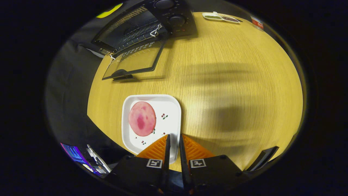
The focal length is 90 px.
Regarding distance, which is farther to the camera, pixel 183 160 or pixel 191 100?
pixel 191 100

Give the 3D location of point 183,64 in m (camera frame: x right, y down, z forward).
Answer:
(0.015, -0.084, 0.170)

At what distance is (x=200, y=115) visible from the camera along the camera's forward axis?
5.45 inches

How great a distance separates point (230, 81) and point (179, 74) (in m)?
0.10

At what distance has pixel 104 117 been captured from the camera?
0.27 m

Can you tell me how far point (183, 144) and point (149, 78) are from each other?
17.6cm

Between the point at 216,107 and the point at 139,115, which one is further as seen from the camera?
the point at 139,115

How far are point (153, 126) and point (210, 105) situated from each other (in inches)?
4.53

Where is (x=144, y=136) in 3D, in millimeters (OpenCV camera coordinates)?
(-69, 91, 164)

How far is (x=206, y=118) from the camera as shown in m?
0.13

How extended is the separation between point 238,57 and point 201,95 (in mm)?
126

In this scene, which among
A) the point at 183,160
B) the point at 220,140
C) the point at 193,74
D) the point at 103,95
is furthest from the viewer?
the point at 103,95

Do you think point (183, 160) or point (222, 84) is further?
point (222, 84)

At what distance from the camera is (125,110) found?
0.596 feet

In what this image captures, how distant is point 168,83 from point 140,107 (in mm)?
85

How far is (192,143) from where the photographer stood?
11.1 cm

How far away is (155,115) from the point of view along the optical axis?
0.17 meters

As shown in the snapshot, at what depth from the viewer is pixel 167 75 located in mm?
179

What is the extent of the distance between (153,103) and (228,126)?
0.15 meters

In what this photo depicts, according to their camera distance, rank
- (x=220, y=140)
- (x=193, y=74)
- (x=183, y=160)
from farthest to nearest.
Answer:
(x=193, y=74), (x=220, y=140), (x=183, y=160)

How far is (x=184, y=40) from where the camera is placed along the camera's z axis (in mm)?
184

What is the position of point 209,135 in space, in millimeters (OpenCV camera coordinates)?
(54, 68, 125)

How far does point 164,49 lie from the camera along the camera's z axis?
0.20m
